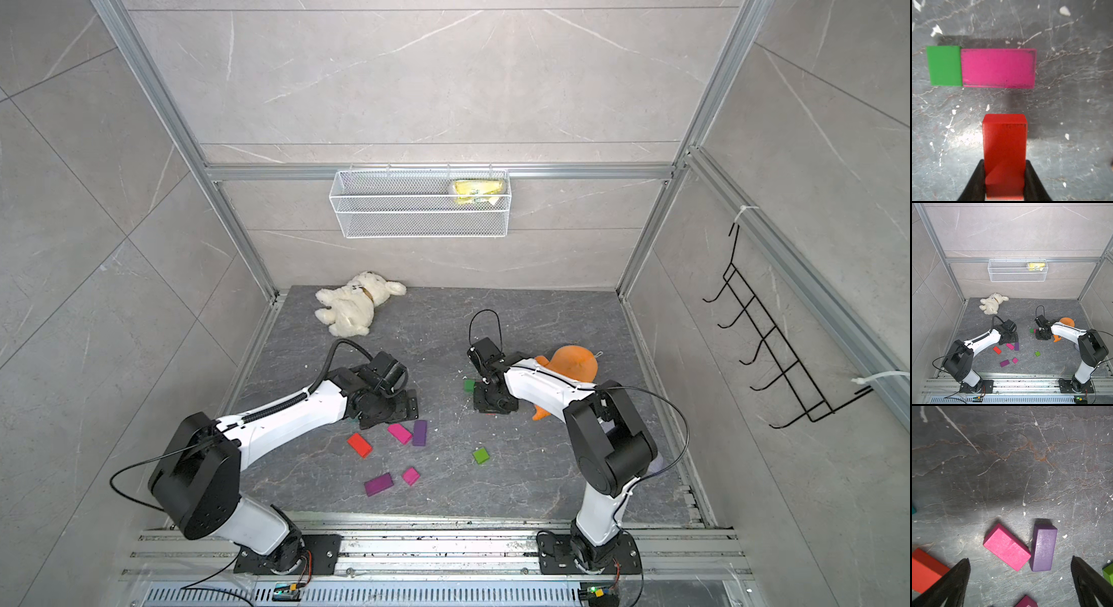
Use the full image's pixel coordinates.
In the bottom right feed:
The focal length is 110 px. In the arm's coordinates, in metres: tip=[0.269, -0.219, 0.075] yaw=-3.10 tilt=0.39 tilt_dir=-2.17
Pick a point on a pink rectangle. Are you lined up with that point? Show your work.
Pink rectangle: pixel (1007, 547)
Spot straight below the gripper: (1012, 539)
Gap right in the image ≈ -0.006 m
Gap up in the image ≈ -0.009 m
Image right, in the arm's axes = (cos(yaw), sin(yaw)) = (cos(-3.10), sin(-3.10)) = (-0.999, -0.042)
Image up, in the arm's axes = (-sin(yaw), cos(yaw)) = (0.042, -0.999)
Move = gap right * image right + gap up * image up = -0.006 * (-0.999, -0.042) + (-0.009) * (0.042, -0.999) = (0.006, 0.009) m
Target = tip + move = (0.269, -0.219) + (0.006, 0.009) = (0.275, -0.210) m
Length of the move = sqrt(0.006^2 + 0.009^2) = 0.011 m
Lined up (within 0.02 m)? 0.011 < 0.02, so yes
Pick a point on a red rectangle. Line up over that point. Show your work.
Red rectangle: pixel (918, 571)
Spot straight below the gripper: (1012, 539)
Gap right in the image ≈ -0.104 m
Gap up in the image ≈ -0.025 m
Image right, in the arm's axes = (cos(yaw), sin(yaw)) = (cos(-3.10), sin(-3.10)) = (-0.999, -0.042)
Image up, in the arm's axes = (-sin(yaw), cos(yaw)) = (0.042, -0.999)
Move = gap right * image right + gap up * image up = -0.104 * (-0.999, -0.042) + (-0.025) * (0.042, -0.999) = (0.103, 0.029) m
Target = tip + move = (0.269, -0.219) + (0.103, 0.029) = (0.372, -0.190) m
Length of the move = sqrt(0.103^2 + 0.029^2) = 0.107 m
Lined up already (within 0.02 m)? 0.107 >= 0.02, so no
